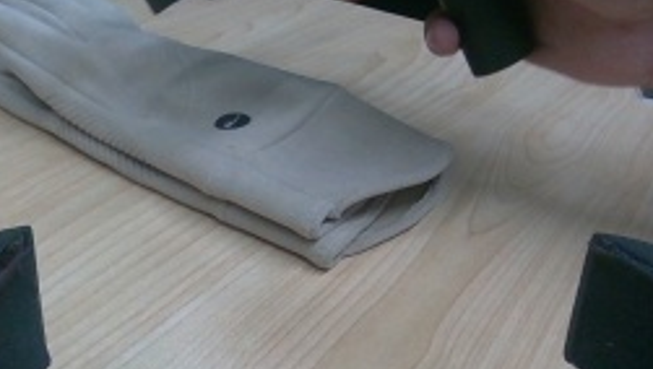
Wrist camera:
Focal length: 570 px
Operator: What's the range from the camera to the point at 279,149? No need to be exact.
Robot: roughly 22 cm
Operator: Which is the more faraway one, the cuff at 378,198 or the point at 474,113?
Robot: the point at 474,113
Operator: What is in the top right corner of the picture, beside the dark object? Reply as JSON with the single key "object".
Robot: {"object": "hand"}
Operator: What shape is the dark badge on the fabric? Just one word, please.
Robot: Round
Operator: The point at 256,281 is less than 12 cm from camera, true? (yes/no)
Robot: no
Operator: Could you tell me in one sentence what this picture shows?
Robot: A folded beige-grey piece of fabric, apparently a garment, lies on a light wood-grain surface, with a person's hand and a dark object at the top right and dark gripper tips at the lower corners.
